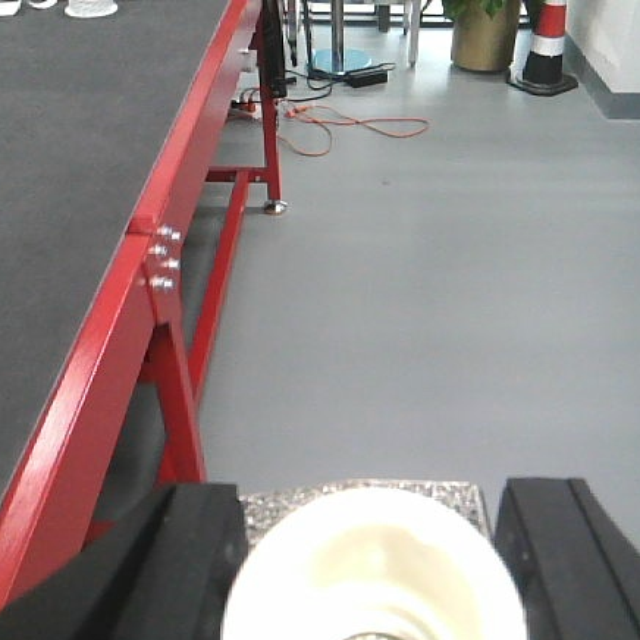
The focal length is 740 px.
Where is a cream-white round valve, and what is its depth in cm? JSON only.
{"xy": [376, 586], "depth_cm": 13.8}
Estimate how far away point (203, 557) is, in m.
0.102
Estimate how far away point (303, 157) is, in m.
2.709
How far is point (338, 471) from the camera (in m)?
1.548
